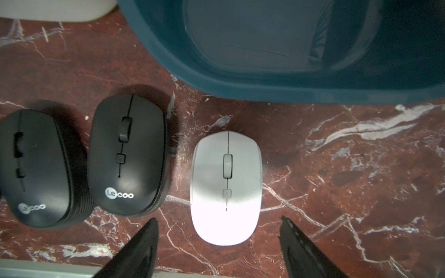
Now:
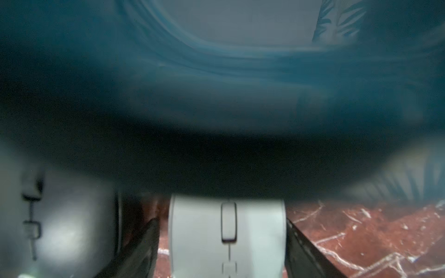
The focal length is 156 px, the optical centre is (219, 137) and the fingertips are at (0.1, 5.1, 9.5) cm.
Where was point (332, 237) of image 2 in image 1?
[299, 197]
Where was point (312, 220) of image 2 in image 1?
[283, 181]
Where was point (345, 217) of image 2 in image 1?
[307, 181]
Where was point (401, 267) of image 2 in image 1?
[352, 226]
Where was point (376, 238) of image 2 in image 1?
[330, 200]
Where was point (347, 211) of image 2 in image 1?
[307, 176]
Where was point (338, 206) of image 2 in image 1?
[301, 172]
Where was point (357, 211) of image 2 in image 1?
[314, 177]
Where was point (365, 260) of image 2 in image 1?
[325, 219]
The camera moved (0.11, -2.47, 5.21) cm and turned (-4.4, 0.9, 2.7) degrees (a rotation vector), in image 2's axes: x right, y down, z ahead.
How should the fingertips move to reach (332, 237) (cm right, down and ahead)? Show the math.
Same point in image 1: (299, 197)
Lens distortion: small
With the camera's turn undone = (299, 197) rotated by (4.4, -0.9, -2.7) degrees = (296, 180)
Parallax in y = 180 - 237 = -57 px
Pixels from centre = 180 - 137 = 43 px
Depth = (focal length × move down - pixels from centre × move ahead) / parallax = (156 × (-2.47) - 43 × 5.21) / (-57) = (-385.32 - 224.03) / (-57) = -609.35 / (-57) = 10.7 cm
Right of the camera ≈ 7.8 cm
Down from the camera ≈ 6.4 cm
From the fingertips = (right, down, depth) - fingertips = (7.8, 6.4, 10.7) - (0.1, 5.1, 9.5) = (7.7, 1.3, 1.2) cm
Between the fingers? no
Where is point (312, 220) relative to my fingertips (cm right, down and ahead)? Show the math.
Same point in image 1: (283, 181)
Lens distortion: small
With the camera's turn undone = (283, 181) rotated by (4.4, -0.9, -2.7) degrees = (281, 165)
Parallax in y = 165 - 220 = -55 px
Pixels from centre = 165 - 137 = 28 px
Depth = (focal length × move down - pixels from centre × move ahead) / parallax = (156 × (-2.47) - 28 × 5.21) / (-55) = (-385.32 - 145.88) / (-55) = -531.2 / (-55) = 9.7 cm
Right of the camera ≈ 5.8 cm
Down from the camera ≈ 4.8 cm
From the fingertips = (right, down, depth) - fingertips = (5.8, 4.8, 9.7) - (0.1, 5.1, 9.5) = (5.7, -0.3, 0.2) cm
Between the fingers? no
